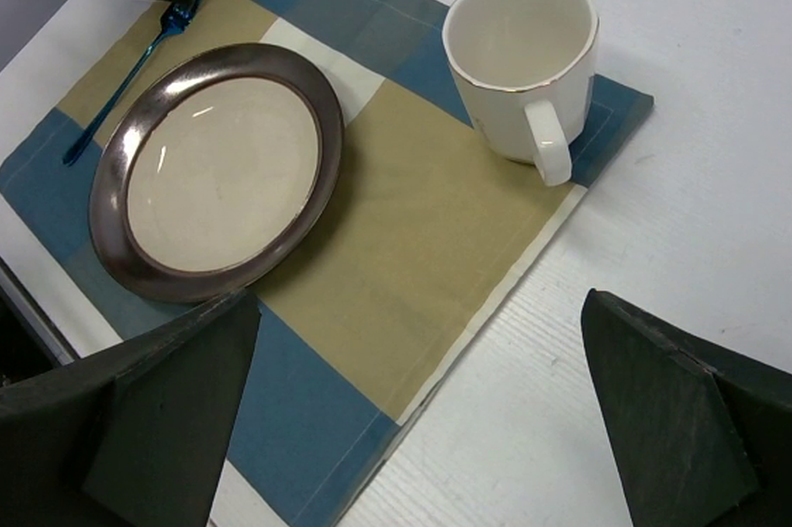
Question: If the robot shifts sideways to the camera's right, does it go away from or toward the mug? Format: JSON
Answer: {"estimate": "toward"}

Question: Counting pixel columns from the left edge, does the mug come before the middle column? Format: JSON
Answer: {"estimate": "no"}

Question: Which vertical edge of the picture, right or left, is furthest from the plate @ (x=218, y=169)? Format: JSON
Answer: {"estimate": "right"}

